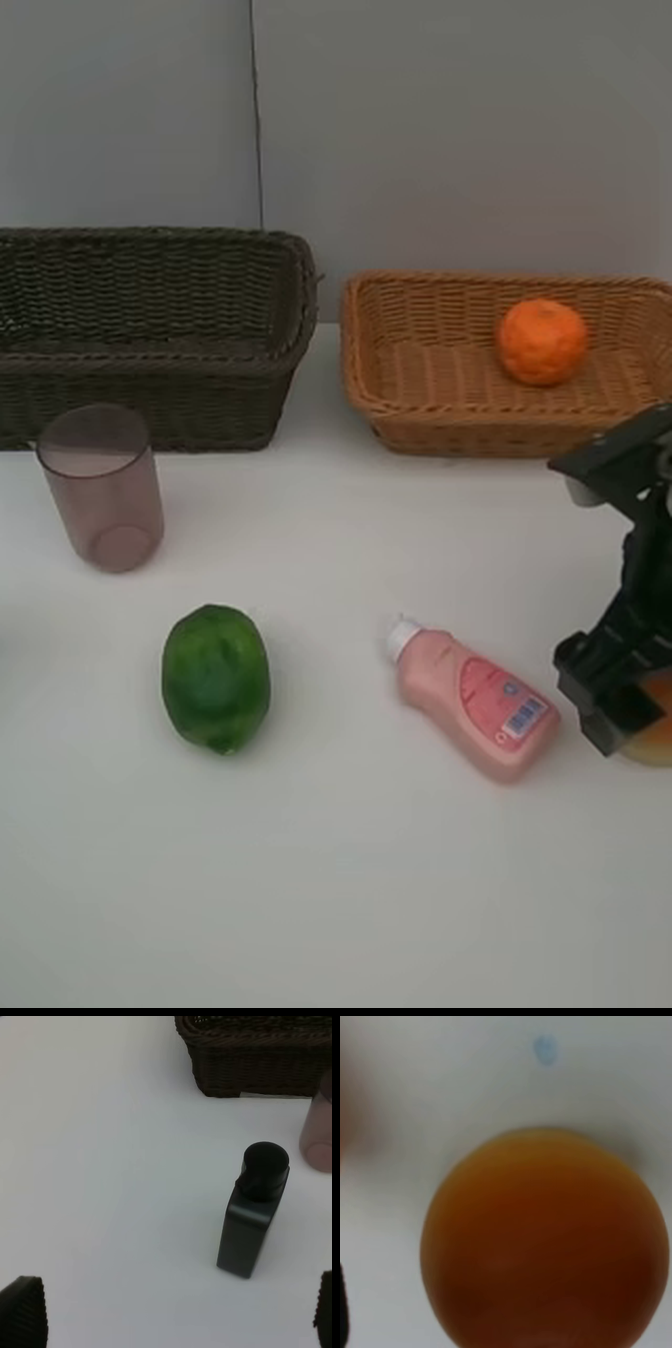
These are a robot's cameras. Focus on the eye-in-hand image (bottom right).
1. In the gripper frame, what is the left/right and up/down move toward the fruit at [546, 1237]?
0.004 metres to the right and 0.011 metres up.
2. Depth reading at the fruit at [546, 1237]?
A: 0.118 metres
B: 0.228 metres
A
